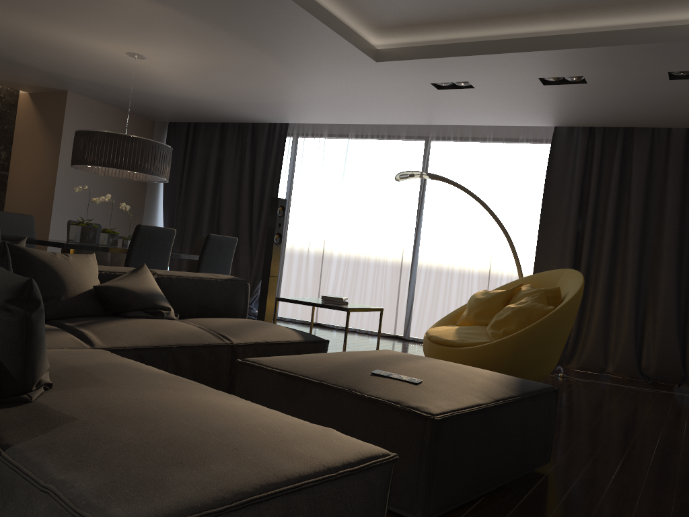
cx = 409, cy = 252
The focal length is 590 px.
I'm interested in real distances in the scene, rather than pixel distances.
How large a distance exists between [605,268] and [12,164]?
7.17 m

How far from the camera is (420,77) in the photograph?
5.09 metres

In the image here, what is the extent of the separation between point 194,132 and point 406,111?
3612mm

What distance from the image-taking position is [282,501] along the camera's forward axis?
1.19 m

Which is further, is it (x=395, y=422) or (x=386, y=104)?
(x=386, y=104)

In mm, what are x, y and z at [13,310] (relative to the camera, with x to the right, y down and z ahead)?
(-945, 138, 1411)

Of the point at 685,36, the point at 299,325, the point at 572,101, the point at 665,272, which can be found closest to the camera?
the point at 685,36

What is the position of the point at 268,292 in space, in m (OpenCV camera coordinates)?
(-1.03, 0.29, 4.34)

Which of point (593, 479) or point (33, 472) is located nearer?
point (33, 472)

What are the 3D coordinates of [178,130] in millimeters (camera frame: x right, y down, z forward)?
(-3287, -1732, 8428)

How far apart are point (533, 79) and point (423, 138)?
2.55 meters

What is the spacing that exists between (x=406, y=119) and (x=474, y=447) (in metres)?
4.96

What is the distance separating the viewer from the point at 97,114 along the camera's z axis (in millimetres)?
7374

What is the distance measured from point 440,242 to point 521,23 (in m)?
3.25

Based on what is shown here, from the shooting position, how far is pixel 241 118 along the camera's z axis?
291 inches

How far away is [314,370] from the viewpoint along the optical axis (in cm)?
238

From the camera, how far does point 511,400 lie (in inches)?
93.3

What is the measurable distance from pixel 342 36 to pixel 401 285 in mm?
3478

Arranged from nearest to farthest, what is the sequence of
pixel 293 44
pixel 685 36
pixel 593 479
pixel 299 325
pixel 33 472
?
pixel 33 472 < pixel 593 479 < pixel 685 36 < pixel 293 44 < pixel 299 325

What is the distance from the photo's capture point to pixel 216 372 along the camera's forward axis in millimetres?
2847

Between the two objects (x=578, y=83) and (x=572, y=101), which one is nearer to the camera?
(x=578, y=83)

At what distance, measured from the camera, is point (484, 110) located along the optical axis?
585 centimetres

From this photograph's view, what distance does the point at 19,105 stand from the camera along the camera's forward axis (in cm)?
740
